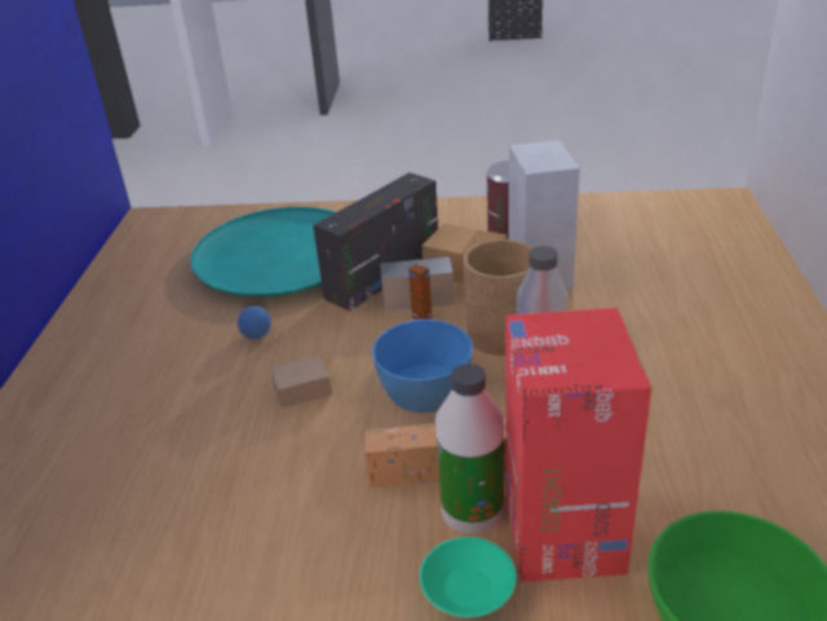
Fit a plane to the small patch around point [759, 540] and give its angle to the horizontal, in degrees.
about 74 degrees
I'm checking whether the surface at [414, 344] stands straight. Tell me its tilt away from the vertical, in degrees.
about 14 degrees
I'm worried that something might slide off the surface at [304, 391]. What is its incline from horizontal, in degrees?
about 90 degrees
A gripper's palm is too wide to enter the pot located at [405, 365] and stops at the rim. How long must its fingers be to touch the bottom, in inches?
about 2 inches
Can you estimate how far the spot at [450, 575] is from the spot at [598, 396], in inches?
about 9 inches
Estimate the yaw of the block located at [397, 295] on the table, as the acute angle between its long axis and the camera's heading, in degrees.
about 88 degrees
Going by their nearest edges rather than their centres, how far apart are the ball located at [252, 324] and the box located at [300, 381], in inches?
about 3 inches
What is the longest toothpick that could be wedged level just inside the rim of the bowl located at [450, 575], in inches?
about 3 inches
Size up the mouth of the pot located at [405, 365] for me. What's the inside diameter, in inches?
about 4 inches
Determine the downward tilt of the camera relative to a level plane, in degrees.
about 34 degrees
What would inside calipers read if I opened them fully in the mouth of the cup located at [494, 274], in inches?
about 3 inches
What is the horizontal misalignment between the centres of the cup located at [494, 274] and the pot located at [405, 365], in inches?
about 5 inches
